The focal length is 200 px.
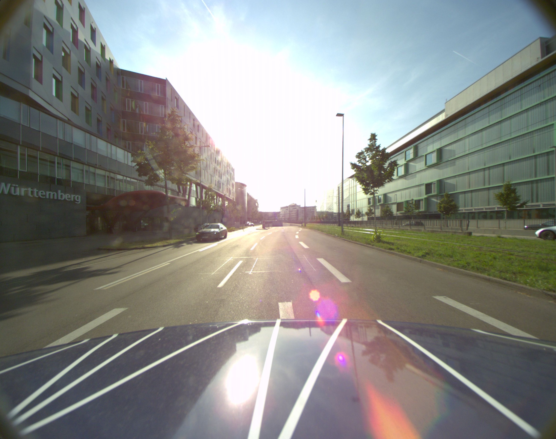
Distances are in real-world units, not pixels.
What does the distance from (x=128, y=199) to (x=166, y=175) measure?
11.5 metres

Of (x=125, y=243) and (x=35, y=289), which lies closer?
(x=35, y=289)

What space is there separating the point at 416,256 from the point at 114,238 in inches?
963

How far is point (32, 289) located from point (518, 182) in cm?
5105

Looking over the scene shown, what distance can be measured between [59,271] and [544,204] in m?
49.7

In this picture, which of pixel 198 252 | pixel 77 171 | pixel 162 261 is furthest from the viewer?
pixel 77 171

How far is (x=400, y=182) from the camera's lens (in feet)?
194

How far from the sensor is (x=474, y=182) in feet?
121

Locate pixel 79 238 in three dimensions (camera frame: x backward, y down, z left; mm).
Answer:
(-19038, 1637, 19516)

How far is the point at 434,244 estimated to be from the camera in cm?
1149

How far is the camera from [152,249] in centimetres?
1219

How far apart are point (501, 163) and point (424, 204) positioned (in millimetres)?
17076

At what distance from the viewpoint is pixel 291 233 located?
75.0 feet

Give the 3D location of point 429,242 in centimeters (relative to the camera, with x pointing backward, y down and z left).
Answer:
(-1266, 133, -978)

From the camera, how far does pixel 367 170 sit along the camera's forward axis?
10.6 metres

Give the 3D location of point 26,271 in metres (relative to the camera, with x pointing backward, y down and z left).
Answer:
(-7.12, 1.81, 9.22)

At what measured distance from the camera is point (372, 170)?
1060 cm

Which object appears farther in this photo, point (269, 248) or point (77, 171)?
point (77, 171)

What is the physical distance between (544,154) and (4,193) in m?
59.3

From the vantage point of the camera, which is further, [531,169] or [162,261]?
[531,169]

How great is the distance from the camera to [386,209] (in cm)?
5660

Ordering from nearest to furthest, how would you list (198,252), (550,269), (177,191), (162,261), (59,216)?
(550,269), (162,261), (198,252), (59,216), (177,191)

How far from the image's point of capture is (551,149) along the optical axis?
26.5 metres
